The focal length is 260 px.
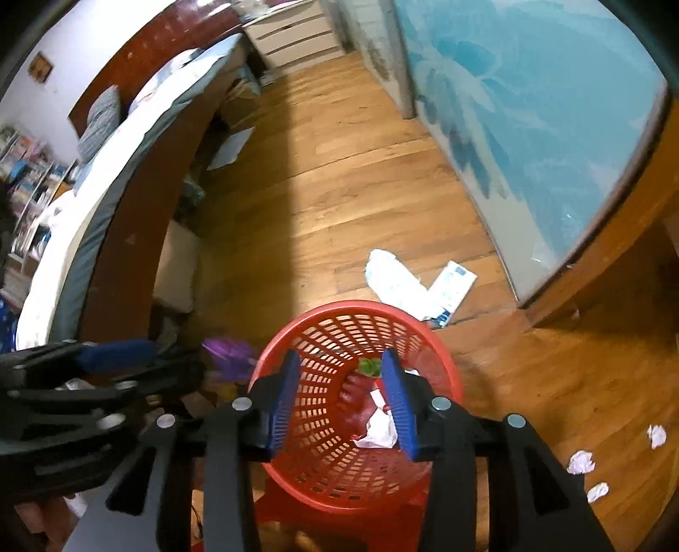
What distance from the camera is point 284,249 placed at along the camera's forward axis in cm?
71.6

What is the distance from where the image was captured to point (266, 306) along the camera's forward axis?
26.37 inches

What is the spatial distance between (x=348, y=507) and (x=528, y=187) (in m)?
0.524

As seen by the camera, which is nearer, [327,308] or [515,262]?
[327,308]

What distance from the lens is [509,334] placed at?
1.536 feet

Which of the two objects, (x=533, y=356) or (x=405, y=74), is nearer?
(x=533, y=356)

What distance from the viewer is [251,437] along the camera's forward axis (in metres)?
0.067

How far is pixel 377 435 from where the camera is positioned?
42.3 cm

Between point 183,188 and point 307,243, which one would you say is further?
point 183,188

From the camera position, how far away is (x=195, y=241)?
815 mm

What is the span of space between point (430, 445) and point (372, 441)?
0.428 m

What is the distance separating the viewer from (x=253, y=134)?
3.400 feet

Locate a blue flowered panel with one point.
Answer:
[531, 106]

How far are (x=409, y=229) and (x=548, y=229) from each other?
36.0 centimetres

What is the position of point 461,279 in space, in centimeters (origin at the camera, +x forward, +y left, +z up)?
(54.0, -27.0, 2.6)

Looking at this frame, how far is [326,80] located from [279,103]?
28.9cm

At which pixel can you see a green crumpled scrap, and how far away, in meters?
(370, 366), 0.515 meters

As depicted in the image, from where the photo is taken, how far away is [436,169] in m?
0.664

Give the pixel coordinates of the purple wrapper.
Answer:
[231, 350]

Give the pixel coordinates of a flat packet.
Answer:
[418,284]

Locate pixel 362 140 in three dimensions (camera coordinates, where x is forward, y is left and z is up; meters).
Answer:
(0.792, -0.077, 0.519)
